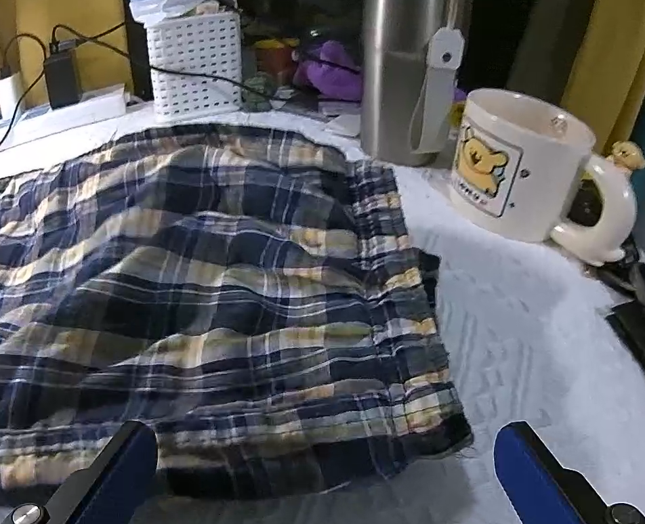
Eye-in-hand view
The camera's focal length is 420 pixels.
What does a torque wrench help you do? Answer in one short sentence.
It helps you tighten a bolt or nut to a chosen torque.
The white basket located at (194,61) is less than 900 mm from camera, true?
yes
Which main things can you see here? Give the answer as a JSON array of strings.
["plaid cloth", "mug with a bear picture", "metal tumbler", "white basket", "black cable", "white textured cover", "gripper fingers"]
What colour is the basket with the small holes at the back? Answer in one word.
White
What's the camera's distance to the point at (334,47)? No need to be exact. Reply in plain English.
Looking through the camera, the point at (334,47) is about 391 mm away.
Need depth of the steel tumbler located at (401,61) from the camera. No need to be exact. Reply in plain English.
The estimated depth of the steel tumbler located at (401,61) from the camera is 282 mm.
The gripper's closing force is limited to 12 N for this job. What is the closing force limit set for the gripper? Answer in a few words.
12 N
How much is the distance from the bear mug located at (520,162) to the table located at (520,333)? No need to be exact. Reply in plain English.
The segment joining the bear mug located at (520,162) and the table located at (520,333) has a length of 108 mm.
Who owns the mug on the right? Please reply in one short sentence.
I can't tell who owns the mug from a photo.
